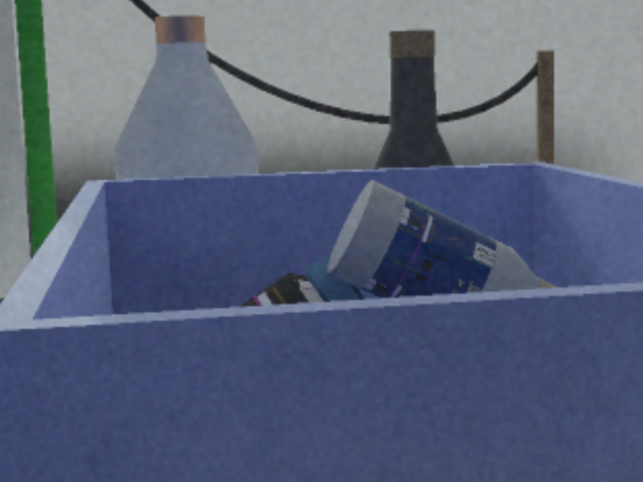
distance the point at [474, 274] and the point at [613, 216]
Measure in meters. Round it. Roughly 0.11 m.
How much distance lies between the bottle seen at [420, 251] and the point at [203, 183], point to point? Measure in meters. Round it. The distance is about 0.20 m.
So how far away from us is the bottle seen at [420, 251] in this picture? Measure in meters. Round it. Somewhere near 0.45 m.
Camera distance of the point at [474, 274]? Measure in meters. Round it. 0.45 m.
